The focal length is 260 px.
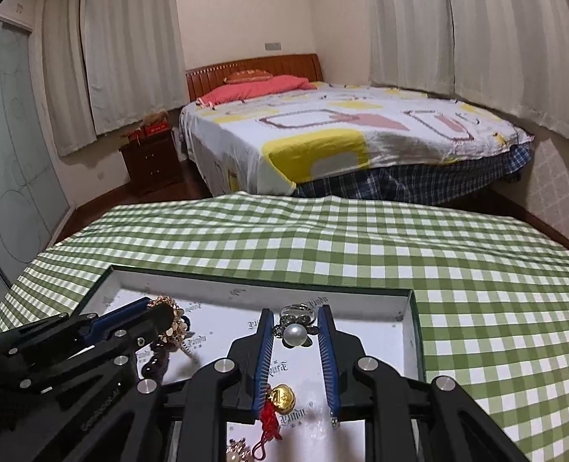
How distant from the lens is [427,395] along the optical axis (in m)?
0.057

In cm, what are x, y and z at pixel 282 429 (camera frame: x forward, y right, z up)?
(13.5, -0.3, -13.2)

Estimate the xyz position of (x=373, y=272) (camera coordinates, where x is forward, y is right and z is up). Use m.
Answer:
(0.248, 0.090, -0.041)

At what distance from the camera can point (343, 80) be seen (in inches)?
85.35

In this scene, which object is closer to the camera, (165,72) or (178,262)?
(178,262)

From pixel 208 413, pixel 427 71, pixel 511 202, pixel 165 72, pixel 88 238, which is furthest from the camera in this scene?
pixel 165 72

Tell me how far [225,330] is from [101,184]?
2.571 meters

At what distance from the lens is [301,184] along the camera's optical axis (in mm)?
474

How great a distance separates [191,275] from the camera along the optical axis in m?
0.234

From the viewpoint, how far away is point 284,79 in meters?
1.914

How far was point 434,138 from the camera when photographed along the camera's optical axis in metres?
0.596

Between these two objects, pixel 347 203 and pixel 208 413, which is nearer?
pixel 208 413

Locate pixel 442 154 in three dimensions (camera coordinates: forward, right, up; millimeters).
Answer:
(597, 434, 222)

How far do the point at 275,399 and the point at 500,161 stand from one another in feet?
3.864

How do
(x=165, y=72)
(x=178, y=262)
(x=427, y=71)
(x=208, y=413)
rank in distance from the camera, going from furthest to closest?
(x=165, y=72), (x=427, y=71), (x=178, y=262), (x=208, y=413)

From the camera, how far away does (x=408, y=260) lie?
247mm

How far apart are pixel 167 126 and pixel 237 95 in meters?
0.619

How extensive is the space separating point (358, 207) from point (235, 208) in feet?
0.649

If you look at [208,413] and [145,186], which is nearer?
[208,413]

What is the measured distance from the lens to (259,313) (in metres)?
0.224

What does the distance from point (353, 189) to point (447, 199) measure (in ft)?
1.428

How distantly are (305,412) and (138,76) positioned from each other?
2.511m

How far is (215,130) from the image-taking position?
776 mm
